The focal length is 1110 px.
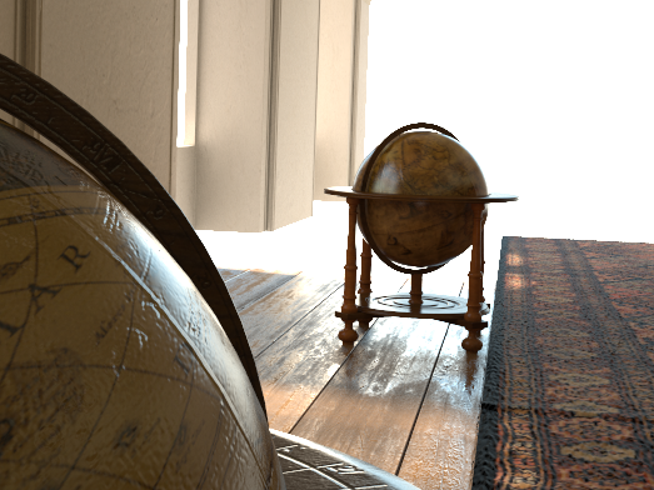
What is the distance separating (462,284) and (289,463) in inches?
366

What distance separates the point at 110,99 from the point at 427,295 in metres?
3.02

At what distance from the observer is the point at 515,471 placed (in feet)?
14.8

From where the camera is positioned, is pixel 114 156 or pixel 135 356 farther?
pixel 114 156

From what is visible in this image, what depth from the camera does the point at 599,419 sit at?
17.7ft

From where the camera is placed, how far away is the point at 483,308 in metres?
7.37

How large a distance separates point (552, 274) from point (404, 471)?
23.0ft

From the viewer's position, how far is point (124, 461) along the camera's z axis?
2.10ft

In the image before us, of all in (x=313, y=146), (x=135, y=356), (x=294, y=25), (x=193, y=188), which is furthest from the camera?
(x=313, y=146)

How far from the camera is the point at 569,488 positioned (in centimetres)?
434

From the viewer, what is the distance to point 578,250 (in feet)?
45.3

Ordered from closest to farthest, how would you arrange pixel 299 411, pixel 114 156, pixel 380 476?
pixel 114 156, pixel 380 476, pixel 299 411

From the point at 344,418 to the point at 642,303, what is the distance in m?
4.88

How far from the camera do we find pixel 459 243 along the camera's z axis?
7.18m

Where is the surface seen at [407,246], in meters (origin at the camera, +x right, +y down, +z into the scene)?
(0.51, 0.01, 7.14)

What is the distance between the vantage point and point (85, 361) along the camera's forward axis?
0.65 metres

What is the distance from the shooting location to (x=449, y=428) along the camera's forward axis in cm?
523

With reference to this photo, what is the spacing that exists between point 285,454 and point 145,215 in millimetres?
351

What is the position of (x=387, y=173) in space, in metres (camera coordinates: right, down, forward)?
(0.38, -0.46, 7.09)

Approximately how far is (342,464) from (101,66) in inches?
305

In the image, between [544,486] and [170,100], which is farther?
[170,100]

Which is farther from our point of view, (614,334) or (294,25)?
(294,25)

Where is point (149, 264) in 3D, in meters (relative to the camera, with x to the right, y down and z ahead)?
(-0.13, 0.01, 0.79)
